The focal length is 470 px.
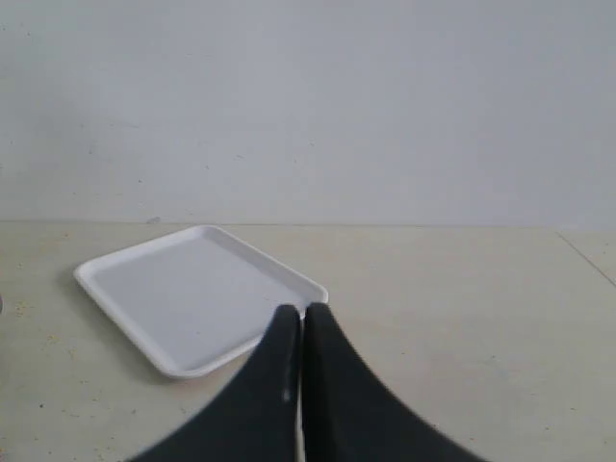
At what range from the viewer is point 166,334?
1.530 feet

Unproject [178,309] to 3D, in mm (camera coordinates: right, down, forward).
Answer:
(-136, 105, 506)

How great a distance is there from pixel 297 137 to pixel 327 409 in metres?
0.59

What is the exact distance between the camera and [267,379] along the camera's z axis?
8.1cm

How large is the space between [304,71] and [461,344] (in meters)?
0.37

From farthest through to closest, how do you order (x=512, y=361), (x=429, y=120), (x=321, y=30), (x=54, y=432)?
(x=429, y=120) > (x=321, y=30) > (x=512, y=361) > (x=54, y=432)

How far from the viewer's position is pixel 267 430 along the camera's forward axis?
0.07m

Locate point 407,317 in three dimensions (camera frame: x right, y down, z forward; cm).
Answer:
(10.7, 11.3, 50.2)

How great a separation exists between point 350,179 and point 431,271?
0.574 ft

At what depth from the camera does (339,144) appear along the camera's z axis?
65.2cm

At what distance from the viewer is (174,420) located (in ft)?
1.23

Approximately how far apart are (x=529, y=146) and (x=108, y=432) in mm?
598

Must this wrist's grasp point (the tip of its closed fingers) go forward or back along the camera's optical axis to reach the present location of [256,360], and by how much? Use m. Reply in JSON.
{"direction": "back", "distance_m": 0.032}

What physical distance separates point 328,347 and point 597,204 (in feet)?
2.40

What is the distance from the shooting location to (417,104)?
0.63 metres

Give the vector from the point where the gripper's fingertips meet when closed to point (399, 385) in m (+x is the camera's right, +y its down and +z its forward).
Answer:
(0.081, 0.119, 0.290)

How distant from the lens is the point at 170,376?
41.0cm

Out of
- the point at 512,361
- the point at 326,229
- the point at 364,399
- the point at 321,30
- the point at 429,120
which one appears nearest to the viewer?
the point at 364,399

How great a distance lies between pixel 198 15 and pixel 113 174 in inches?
9.94

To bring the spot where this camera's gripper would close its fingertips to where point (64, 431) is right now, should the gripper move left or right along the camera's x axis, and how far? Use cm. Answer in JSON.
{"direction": "left", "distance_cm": 18.2}

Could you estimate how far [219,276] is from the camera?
57.0 cm

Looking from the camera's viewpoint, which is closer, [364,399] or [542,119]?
[364,399]

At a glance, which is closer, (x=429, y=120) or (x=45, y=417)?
(x=45, y=417)

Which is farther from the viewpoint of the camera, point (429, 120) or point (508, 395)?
point (429, 120)

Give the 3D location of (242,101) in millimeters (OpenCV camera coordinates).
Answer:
(-84, -143, 625)

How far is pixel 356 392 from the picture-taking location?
3.09 inches

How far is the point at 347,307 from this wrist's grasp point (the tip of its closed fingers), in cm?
40.4
